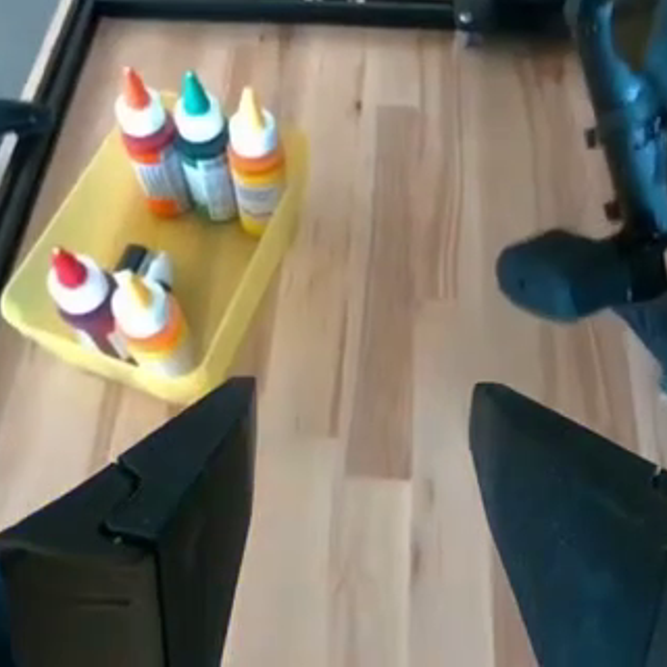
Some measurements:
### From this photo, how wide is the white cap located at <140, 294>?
Approximately 0.028 m.

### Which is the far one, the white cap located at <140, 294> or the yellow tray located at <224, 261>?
The yellow tray is more distant.

